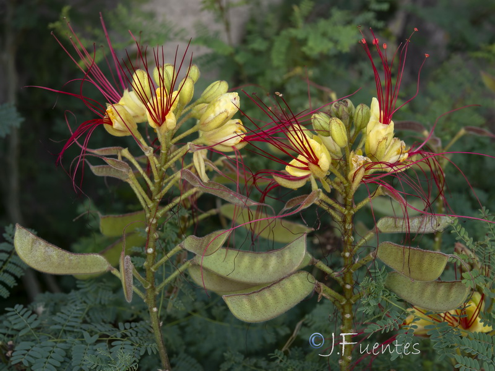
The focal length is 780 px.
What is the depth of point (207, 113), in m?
0.577
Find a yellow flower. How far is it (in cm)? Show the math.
Position in the image: (382, 139)
Opposite edges: (371, 100), (393, 163)
Apparent span = sqrt((393 - 371)**2 + (163 - 100)**2) = 67 px
Actual span ~ 4.8 cm
Distance = focal length * actual span / apparent span = 780 * 4.8 / 67 = 55.9 cm
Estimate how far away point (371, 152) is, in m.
0.562
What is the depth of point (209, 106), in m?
0.579
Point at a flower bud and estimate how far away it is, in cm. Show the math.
Position in the image: (226, 136)
Opposite edges: (202, 141), (246, 132)
Apparent span = sqrt((246 - 202)**2 + (141 - 132)**2) = 45 px
Actual span ~ 3.4 cm
Distance = focal length * actual span / apparent span = 780 * 3.4 / 45 = 58.9 cm
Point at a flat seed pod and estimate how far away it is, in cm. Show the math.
Position in the image: (255, 263)
Opposite edges: (194, 261), (303, 258)
Apparent span = sqrt((303 - 194)**2 + (261 - 258)**2) = 109 px
Actual span ~ 7.8 cm
Distance = focal length * actual span / apparent span = 780 * 7.8 / 109 = 55.8 cm
